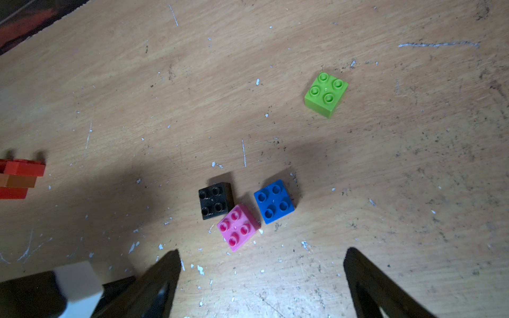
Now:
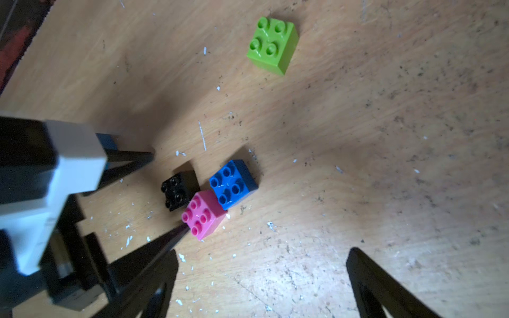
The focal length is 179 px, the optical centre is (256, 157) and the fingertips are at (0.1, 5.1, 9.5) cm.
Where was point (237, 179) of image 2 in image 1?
[284, 197]
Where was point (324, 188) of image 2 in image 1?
[357, 216]
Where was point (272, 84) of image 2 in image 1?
[318, 123]
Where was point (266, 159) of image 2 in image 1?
[306, 184]
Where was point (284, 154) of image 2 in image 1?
[324, 182]
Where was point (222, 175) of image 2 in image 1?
[270, 192]
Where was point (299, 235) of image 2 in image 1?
[331, 255]
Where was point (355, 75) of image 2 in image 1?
[388, 131]
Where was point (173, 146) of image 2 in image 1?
[210, 156]
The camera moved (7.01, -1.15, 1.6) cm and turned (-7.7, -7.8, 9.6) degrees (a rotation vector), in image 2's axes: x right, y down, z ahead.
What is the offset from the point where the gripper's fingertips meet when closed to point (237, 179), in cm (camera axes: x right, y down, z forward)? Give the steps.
Same point in image 1: (284, 197)
Lens distortion: small
Without the rotation = (284, 197) rotated by (7.7, 7.8, -9.6) degrees = (313, 166)
Shift in x = 313 - 237 = 76 px
Pixels from centre = 313 - 256 = 57 px
Depth = (focal length * move right - pixels from centre * move ahead) / shift = (179 * 7.01 - 57 * 1.6) / 76 = (1254.79 - 91.2) / 76 = 1163.59 / 76 = 15.3 cm
Right of the camera ≈ -1.6 cm
Down from the camera ≈ 1.7 cm
Offset = (right, down, depth) - fingertips = (-1.6, 1.7, 15.3) - (0.1, 5.1, 9.5) = (-1.7, -3.4, 5.8) cm
Would the fingertips close on that exact spot? no
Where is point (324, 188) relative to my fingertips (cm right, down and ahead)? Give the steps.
Same point in image 1: (357, 216)
Lens distortion: small
Without the rotation = (357, 216) rotated by (7.7, 7.8, -9.6) degrees = (396, 174)
Shift in x = 396 - 324 = 72 px
Pixels from centre = 396 - 256 = 140 px
Depth = (focal length * move right - pixels from centre * move ahead) / shift = (179 * 7.01 - 140 * 1.6) / 72 = (1254.79 - 224) / 72 = 1030.79 / 72 = 14.3 cm
Right of the camera ≈ 5.4 cm
Down from the camera ≈ 2.3 cm
Offset = (right, down, depth) - fingertips = (5.4, 2.3, 14.3) - (0.1, 5.1, 9.5) = (5.3, -2.8, 4.8) cm
Would the fingertips close on that exact spot? no
